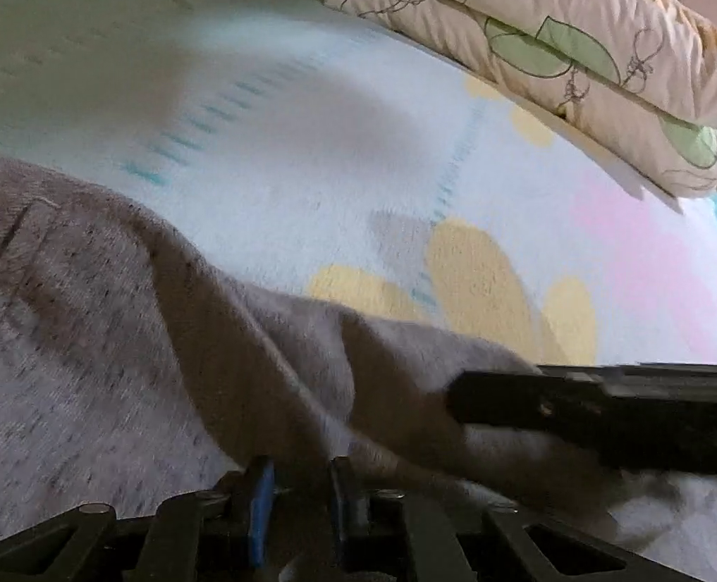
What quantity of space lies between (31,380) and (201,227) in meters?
0.13

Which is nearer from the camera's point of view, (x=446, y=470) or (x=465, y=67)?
(x=446, y=470)

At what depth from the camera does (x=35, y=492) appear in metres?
0.12

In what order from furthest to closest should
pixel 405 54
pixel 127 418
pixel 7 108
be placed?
pixel 405 54, pixel 7 108, pixel 127 418

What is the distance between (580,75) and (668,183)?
23.1 centimetres

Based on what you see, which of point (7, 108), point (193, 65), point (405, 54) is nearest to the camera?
point (7, 108)

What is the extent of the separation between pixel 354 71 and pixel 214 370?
0.42 meters

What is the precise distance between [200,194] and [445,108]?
346 millimetres

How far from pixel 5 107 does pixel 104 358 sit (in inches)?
8.62

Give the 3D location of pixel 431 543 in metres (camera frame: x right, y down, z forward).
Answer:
(0.013, 0.041, 0.080)

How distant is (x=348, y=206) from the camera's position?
318 mm

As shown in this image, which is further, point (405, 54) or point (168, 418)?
point (405, 54)

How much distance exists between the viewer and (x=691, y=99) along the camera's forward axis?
0.63 m

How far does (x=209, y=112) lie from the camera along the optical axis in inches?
13.09

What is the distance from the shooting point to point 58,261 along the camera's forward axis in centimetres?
15.0

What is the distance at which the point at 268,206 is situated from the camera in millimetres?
283

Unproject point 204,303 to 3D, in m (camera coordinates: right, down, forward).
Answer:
(-0.048, 0.003, 0.160)

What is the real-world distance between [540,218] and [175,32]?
35.8 cm

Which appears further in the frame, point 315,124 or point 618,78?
point 618,78

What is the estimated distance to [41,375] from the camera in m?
0.13

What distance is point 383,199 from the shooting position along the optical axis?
0.34 m

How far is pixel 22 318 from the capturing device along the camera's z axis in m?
0.14

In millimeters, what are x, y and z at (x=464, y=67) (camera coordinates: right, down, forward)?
(160, -328, 711)
